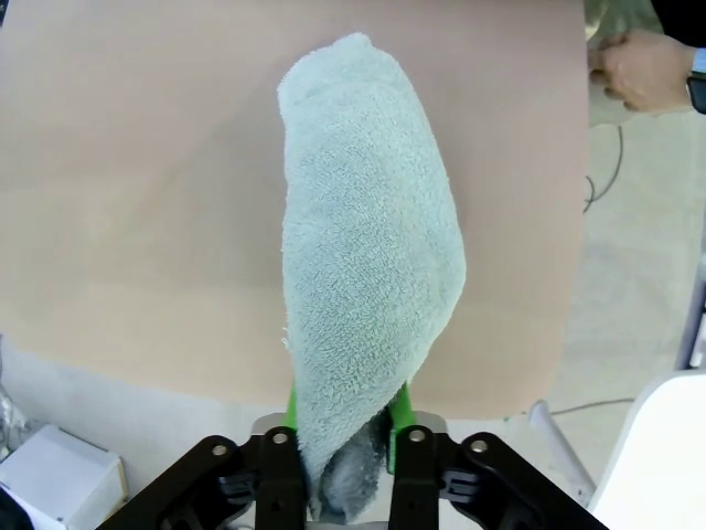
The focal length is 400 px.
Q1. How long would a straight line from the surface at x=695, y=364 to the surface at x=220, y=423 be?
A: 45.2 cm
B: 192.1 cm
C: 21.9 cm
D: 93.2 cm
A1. B

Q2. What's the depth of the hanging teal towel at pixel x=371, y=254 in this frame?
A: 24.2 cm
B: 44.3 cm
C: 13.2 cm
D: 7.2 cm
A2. C

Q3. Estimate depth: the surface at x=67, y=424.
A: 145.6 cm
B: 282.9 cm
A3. A

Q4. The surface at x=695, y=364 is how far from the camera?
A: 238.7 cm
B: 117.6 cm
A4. B

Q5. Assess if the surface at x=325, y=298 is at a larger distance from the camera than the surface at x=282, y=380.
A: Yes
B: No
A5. B

